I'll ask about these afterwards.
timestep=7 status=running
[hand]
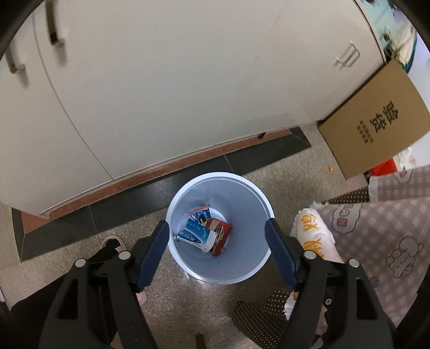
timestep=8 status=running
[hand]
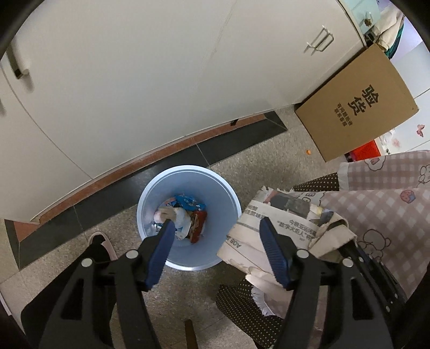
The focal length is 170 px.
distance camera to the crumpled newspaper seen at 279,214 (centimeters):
15.9
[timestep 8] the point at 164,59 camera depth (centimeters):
23.0
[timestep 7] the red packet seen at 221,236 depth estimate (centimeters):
52.4
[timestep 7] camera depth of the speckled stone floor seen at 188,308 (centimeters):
44.7
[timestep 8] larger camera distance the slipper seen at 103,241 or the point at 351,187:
slipper seen at 103,241
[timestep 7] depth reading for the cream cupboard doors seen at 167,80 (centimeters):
24.4
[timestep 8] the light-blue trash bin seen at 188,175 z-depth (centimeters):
41.3
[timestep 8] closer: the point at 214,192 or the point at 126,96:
point at 126,96
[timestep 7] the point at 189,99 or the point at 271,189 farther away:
point at 271,189
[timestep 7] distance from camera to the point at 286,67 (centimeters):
32.6
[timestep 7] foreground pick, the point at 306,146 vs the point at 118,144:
point at 118,144
